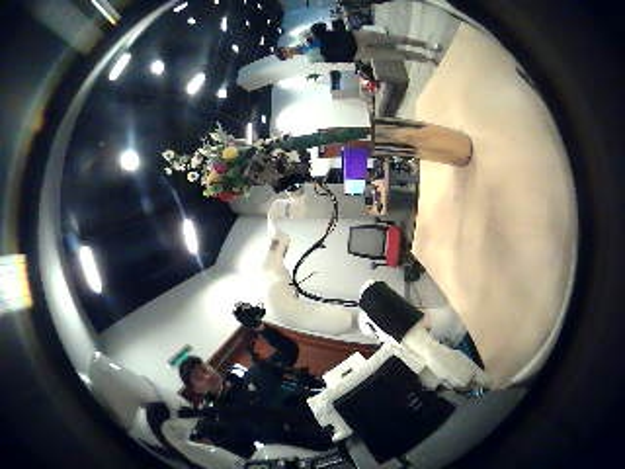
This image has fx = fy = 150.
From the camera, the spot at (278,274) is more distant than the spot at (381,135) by twenty centimetres.
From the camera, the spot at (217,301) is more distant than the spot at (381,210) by thirty-nine centimetres.
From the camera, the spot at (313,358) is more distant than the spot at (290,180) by seventy-eight centimetres.
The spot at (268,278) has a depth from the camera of forty-eight centimetres.
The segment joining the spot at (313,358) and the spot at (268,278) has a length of one hundred forty-seven centimetres.
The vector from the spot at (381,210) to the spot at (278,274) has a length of one hundred twenty-three centimetres.
